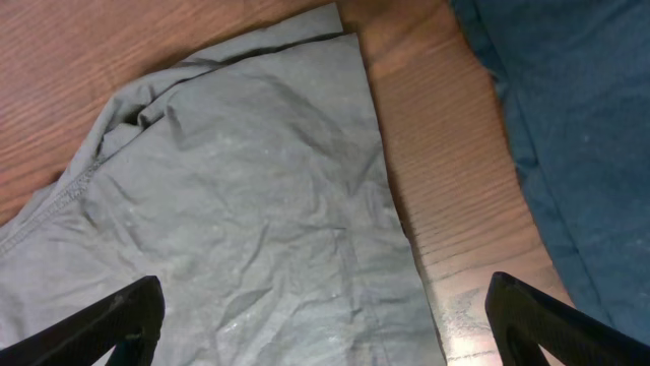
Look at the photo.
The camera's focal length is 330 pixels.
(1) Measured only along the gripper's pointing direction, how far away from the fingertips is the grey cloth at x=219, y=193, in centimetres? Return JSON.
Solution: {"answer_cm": 17.9}
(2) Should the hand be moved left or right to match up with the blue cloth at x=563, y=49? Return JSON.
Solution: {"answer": "right"}
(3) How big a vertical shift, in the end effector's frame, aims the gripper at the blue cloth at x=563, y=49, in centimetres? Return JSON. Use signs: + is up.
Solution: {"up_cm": 6.1}
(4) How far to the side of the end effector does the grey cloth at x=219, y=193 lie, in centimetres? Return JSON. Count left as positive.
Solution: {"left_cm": 8.8}
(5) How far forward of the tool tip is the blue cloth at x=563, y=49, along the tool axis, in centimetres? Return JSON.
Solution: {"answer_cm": 15.9}
